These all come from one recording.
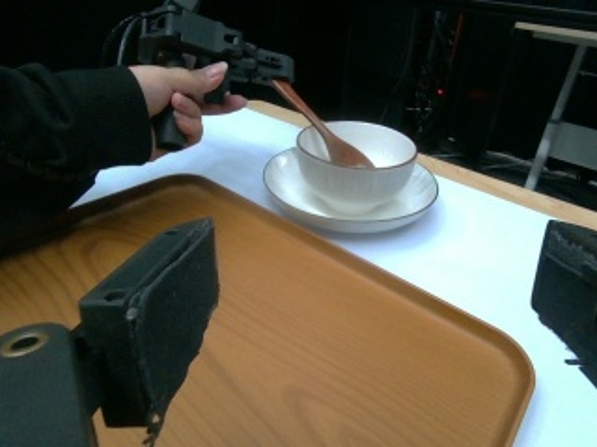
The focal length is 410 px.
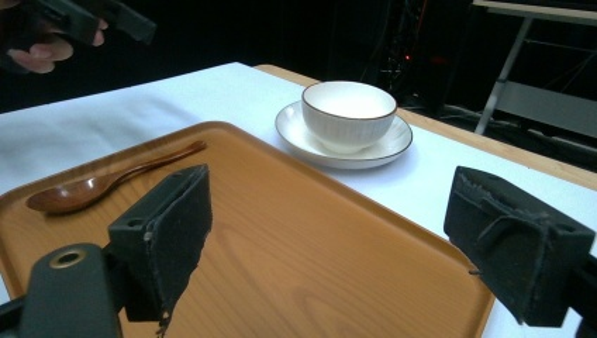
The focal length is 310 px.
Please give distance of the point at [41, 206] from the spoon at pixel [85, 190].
3.5cm
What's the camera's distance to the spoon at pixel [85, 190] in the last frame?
29.6cm
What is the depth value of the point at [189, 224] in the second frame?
8.1cm
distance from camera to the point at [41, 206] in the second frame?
26.9cm
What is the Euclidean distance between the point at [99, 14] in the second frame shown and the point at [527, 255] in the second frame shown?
40.6cm
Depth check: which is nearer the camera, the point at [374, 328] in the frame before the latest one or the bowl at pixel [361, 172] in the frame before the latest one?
the point at [374, 328] in the frame before the latest one
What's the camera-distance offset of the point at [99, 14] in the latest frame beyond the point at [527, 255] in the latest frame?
25.6cm
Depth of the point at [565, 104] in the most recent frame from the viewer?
139.0cm
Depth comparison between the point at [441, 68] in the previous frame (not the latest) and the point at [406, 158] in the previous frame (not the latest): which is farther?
the point at [441, 68] in the previous frame (not the latest)
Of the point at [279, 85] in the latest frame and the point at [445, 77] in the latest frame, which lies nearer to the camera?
the point at [279, 85] in the latest frame
